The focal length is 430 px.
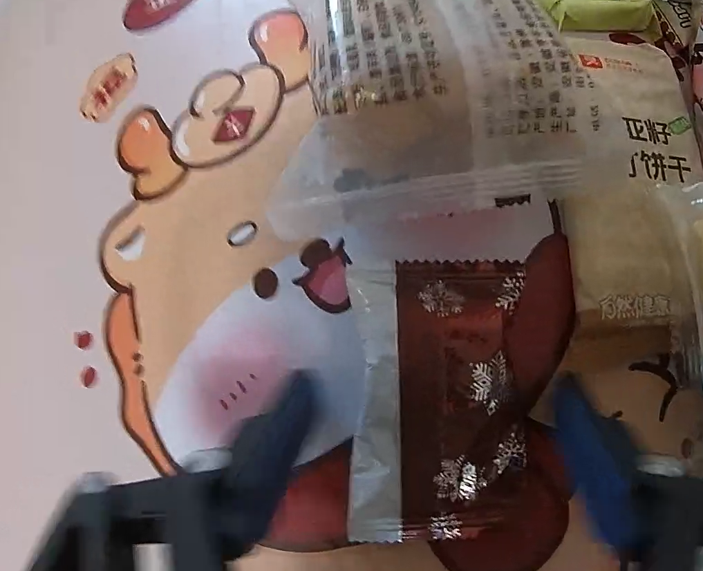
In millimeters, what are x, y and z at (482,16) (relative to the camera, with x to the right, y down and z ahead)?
(33, -74, 96)

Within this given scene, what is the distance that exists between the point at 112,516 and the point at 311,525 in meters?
0.071

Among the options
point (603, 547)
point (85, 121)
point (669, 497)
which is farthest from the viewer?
point (85, 121)

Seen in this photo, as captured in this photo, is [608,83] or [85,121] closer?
[608,83]

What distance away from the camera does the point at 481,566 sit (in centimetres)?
10.9

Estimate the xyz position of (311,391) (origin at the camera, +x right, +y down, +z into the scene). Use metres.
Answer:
(-0.012, 0.031, 0.122)

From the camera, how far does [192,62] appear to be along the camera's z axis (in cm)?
16.5

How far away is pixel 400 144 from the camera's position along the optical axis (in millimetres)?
99

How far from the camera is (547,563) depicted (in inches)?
4.15

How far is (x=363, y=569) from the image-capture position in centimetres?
11.4

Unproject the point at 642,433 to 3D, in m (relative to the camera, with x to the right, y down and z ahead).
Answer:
(0.093, 0.051, 0.110)

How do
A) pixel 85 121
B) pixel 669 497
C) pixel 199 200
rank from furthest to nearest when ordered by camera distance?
1. pixel 85 121
2. pixel 199 200
3. pixel 669 497

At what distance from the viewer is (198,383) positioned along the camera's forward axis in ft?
0.438

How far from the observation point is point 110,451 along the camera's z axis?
0.133 meters

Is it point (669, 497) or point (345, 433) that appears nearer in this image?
point (669, 497)

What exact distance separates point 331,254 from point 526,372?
0.071 m

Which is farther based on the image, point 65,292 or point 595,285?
point 65,292

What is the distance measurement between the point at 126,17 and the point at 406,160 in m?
0.208

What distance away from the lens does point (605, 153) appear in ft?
0.327

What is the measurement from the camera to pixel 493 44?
0.093 m

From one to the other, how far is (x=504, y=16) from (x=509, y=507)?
5.66 inches

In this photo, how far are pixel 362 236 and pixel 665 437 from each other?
124 millimetres
